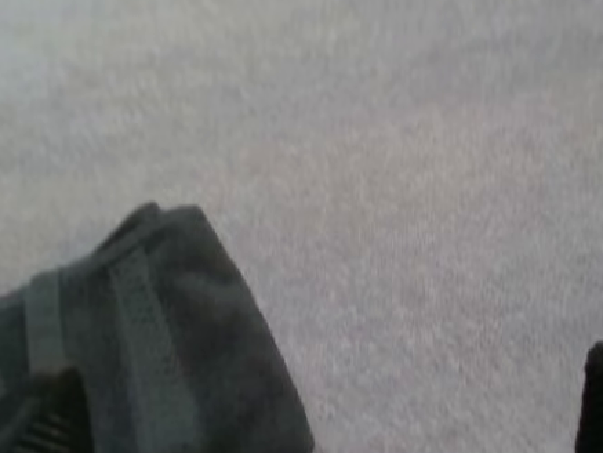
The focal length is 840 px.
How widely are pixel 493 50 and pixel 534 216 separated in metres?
0.13

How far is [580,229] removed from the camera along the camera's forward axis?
47.7cm

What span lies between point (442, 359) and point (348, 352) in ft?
0.16

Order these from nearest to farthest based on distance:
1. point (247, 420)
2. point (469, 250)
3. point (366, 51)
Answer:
point (247, 420) < point (469, 250) < point (366, 51)

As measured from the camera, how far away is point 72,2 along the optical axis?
1.948 ft

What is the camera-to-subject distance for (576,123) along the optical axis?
1.702 feet

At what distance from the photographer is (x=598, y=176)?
497mm

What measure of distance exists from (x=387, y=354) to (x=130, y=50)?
279 mm

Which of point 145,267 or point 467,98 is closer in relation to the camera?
point 145,267

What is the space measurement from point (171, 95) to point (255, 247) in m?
0.13

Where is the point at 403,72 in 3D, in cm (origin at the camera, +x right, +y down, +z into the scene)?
(6.7, -10.1, 54.8)

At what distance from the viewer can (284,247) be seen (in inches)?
19.10

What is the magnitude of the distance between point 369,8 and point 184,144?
163mm

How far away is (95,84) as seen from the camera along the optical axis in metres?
0.56

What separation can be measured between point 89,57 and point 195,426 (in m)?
0.29

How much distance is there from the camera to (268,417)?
0.39 m

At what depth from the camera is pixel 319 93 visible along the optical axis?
0.54 m

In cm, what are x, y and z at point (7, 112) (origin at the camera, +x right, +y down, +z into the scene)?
(-19.1, -7.4, 54.8)

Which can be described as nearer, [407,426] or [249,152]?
[407,426]

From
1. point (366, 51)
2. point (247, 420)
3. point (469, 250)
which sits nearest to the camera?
point (247, 420)

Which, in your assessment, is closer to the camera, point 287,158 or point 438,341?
point 438,341

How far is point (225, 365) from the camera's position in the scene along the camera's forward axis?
0.41 metres

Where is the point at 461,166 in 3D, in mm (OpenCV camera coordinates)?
(97, -36, 508)
